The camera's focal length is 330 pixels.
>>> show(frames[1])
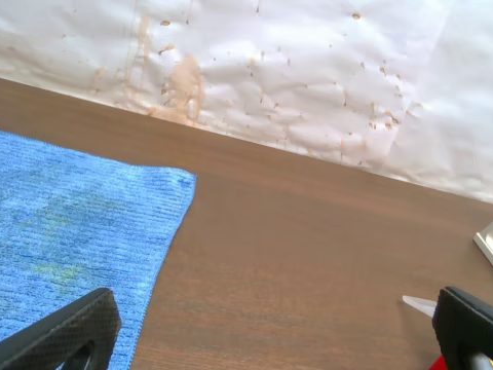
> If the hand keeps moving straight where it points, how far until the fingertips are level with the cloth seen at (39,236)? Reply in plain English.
The forward distance from the fingertips along the approach axis to the cloth seen at (39,236) is 16.8 cm.
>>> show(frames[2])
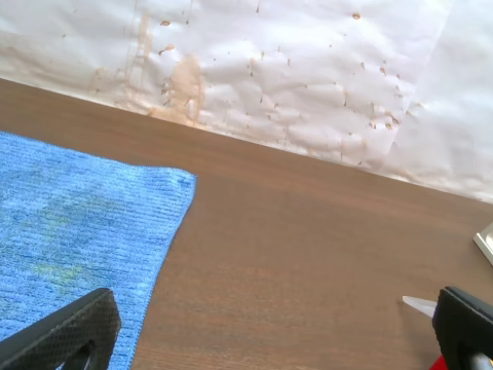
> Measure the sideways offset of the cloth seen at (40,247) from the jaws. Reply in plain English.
To line the gripper up with the cloth seen at (40,247), it needs to move 21.6 cm to the left.
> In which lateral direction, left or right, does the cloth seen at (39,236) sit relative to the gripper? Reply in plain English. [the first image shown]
For alignment with the cloth seen at (39,236), the direction of travel is left.
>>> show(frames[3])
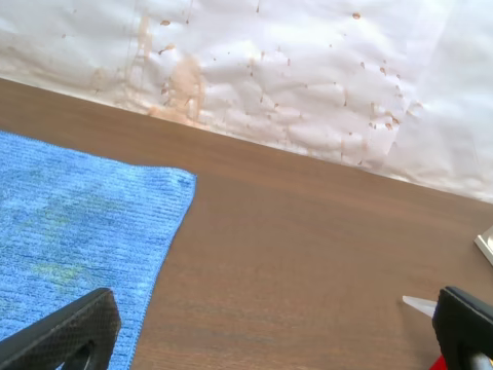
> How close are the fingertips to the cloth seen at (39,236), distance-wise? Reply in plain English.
The cloth seen at (39,236) lies roughly 29.9 cm from the fingertips.
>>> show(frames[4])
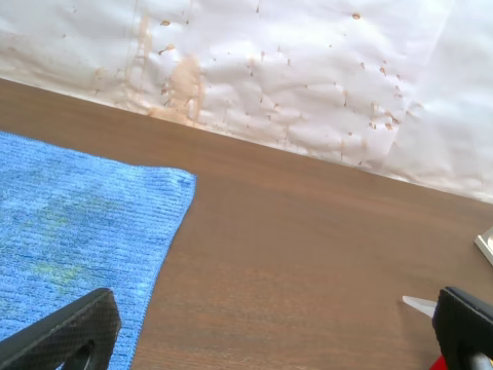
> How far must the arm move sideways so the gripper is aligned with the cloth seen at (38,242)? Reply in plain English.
In the left-right direction, the cloth seen at (38,242) is displaced from the claw by 22.0 cm to the left.
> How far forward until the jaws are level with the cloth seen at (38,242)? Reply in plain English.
Along where the gripper points, the separation between its tips and the cloth seen at (38,242) is 16.1 cm.
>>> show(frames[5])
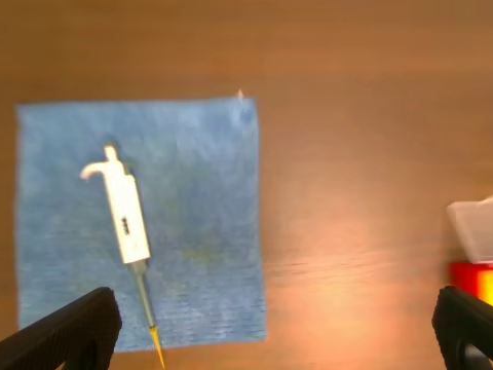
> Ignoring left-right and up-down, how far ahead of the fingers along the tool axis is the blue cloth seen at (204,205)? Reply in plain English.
Depth-wise, along the approach, the blue cloth seen at (204,205) lies in front of the fingers by 28.9 cm.
